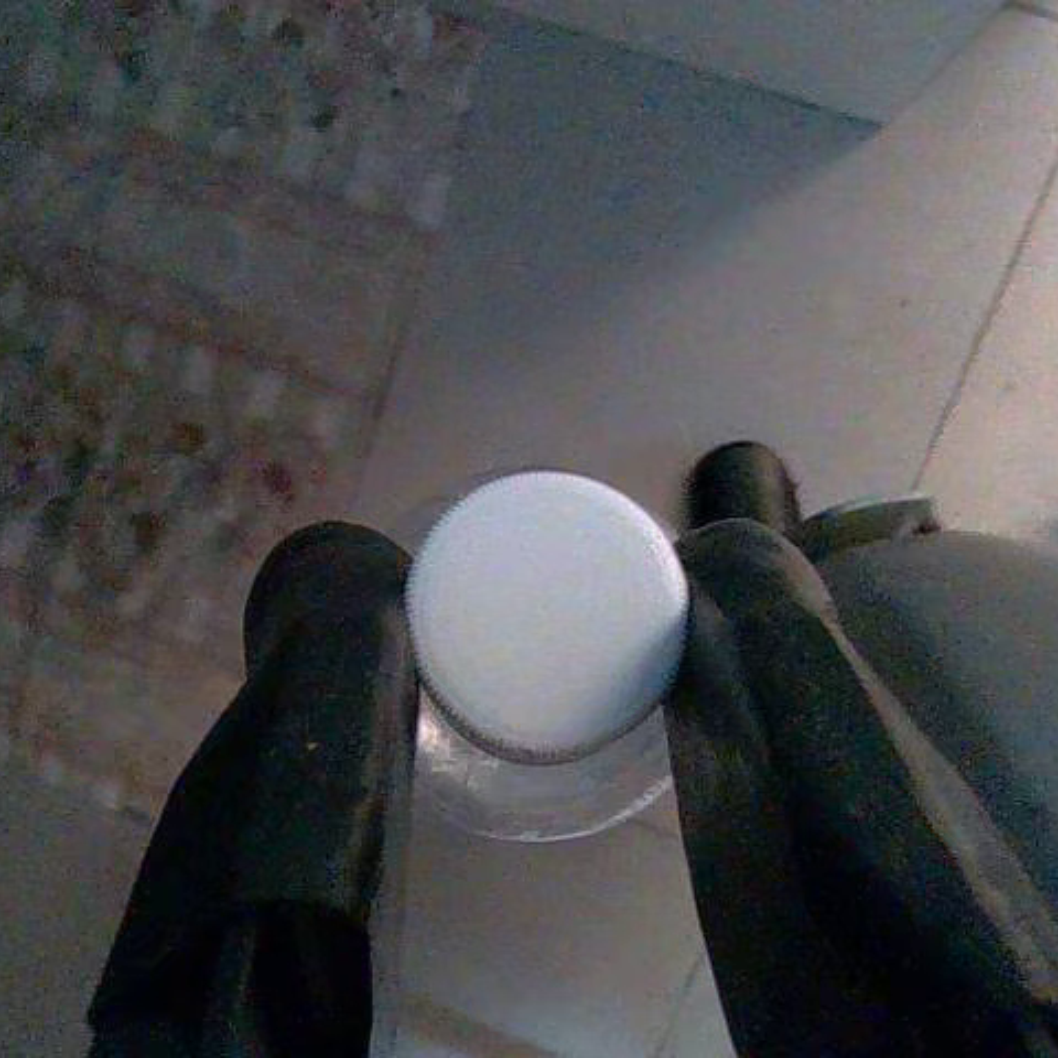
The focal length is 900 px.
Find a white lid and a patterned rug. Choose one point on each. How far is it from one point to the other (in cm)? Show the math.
White lid: at (547, 589), depth ~ 8.6 cm
Patterned rug: at (162, 214), depth ~ 62.6 cm
Gap across the image ~ 31.7 cm
Depth gap = 62.6 - 8.6 = 54.0 cm
Distance = sqrt(gap across the image**2 + depth gap**2) = sqrt(31.7**2 + 54.0**2) = 62.6 cm
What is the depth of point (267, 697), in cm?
7.0
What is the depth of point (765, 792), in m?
0.07
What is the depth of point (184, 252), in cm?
62.8
